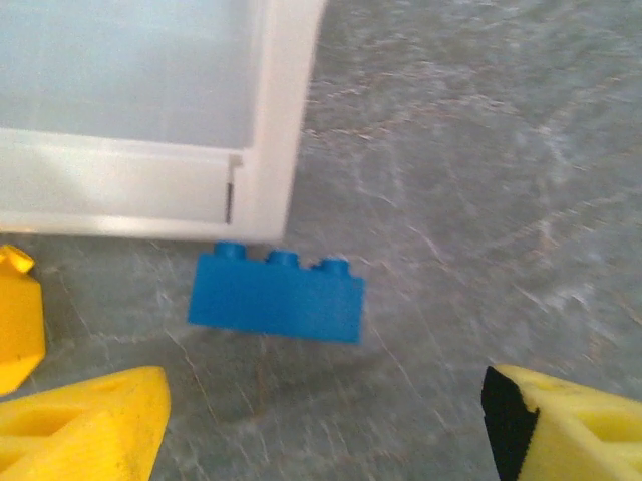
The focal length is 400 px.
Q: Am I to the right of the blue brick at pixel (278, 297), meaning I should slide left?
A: Yep
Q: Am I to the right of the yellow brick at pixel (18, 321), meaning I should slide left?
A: Yep
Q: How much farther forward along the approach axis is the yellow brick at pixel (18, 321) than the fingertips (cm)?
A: The yellow brick at pixel (18, 321) is 1.9cm ahead.
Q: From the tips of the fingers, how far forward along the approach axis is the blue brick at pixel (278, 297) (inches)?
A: 0.9in ahead.
